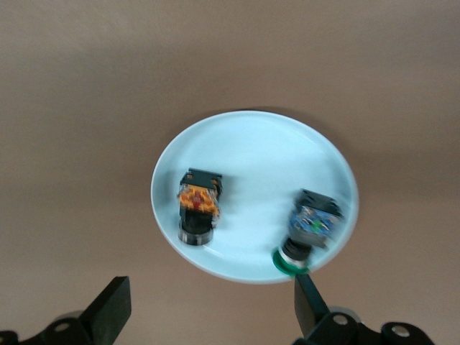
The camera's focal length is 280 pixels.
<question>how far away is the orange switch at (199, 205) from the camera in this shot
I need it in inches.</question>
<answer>9.5 in</answer>
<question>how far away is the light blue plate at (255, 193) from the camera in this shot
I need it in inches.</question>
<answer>10.2 in</answer>
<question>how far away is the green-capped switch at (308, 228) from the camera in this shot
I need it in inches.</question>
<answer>9.4 in</answer>
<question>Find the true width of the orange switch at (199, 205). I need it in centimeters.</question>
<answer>3.5 cm</answer>
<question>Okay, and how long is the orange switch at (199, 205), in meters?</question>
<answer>0.069 m</answer>
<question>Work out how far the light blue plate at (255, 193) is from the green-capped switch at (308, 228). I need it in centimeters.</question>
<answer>5.6 cm</answer>
